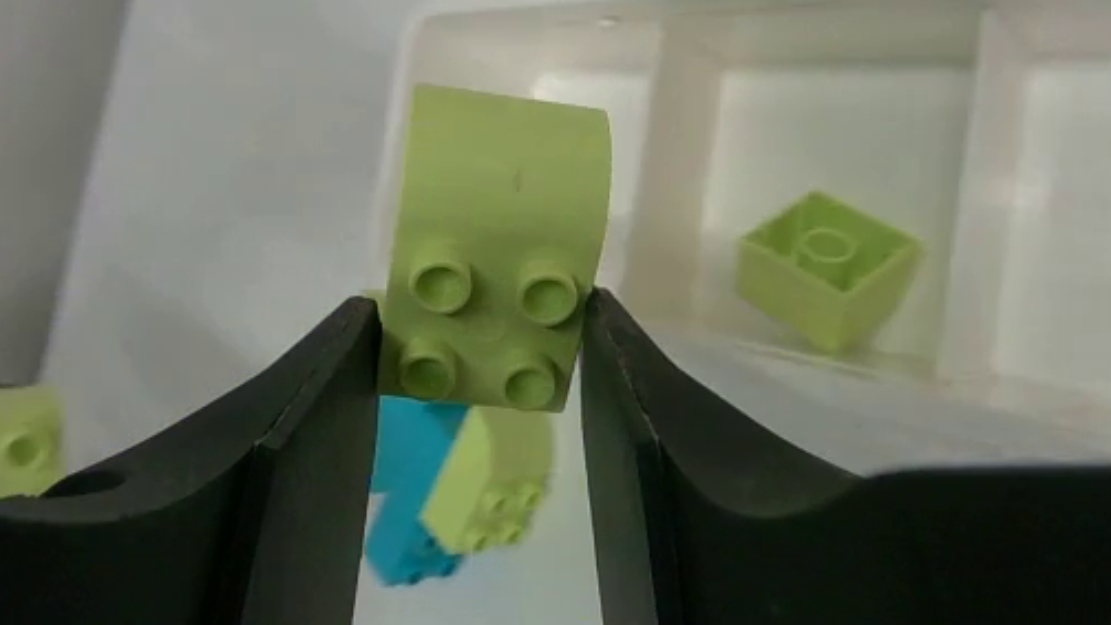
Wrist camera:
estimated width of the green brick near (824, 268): 4 centimetres
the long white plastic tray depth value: 20 centimetres
